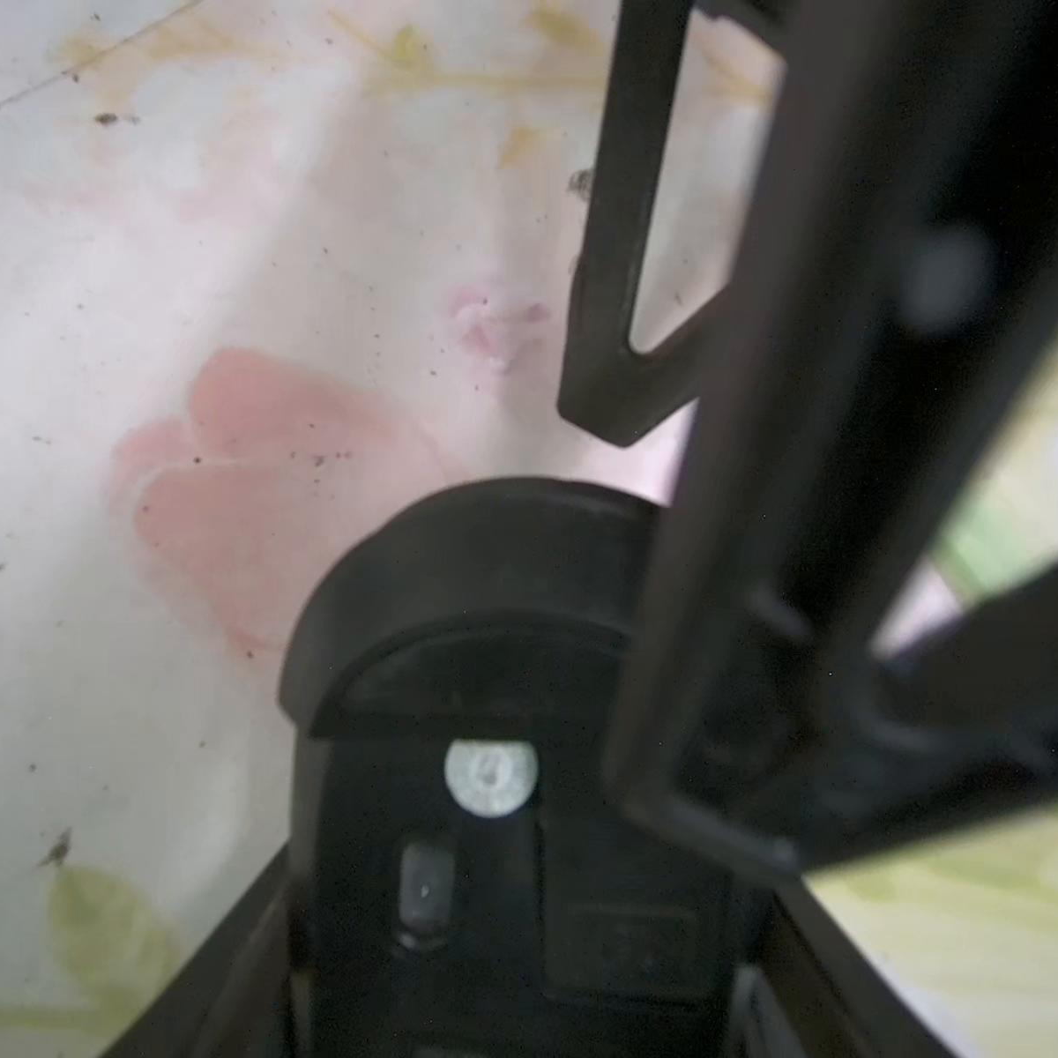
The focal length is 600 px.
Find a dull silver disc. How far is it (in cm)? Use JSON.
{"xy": [489, 776], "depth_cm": 6.5}
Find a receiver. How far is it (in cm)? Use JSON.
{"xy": [424, 883], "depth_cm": 6.6}
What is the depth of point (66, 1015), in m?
0.090
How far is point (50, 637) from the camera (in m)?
0.105
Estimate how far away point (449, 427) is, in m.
0.124
